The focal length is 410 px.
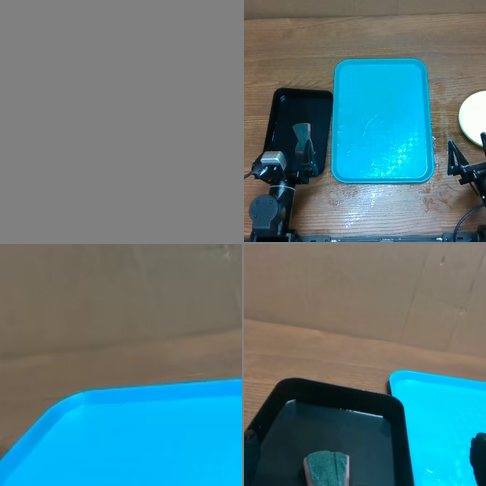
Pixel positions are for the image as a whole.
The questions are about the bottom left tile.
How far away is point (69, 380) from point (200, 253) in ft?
0.950

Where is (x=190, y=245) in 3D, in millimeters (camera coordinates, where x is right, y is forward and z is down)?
(107, 610, -182)

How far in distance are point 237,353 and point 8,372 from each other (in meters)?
0.453

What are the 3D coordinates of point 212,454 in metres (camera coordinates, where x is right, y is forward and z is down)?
(0.088, 0.386, 0.085)

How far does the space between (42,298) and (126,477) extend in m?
0.474

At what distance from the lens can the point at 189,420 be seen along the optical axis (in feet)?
1.472

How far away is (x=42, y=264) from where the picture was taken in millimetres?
752

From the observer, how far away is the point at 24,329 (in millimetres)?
848

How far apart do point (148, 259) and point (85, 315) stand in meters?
0.173

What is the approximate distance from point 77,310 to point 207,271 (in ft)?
0.854

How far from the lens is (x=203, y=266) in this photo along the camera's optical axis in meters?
0.617

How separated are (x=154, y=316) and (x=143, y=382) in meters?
0.163

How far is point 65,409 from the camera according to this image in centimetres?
56.9

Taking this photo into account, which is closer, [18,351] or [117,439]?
[117,439]

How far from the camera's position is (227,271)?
1.978ft

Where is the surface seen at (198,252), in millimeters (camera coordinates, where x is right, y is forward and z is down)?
(119, 610, -172)

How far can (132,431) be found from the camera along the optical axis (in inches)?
18.62

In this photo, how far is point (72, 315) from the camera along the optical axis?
0.778m

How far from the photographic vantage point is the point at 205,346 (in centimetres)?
61.7
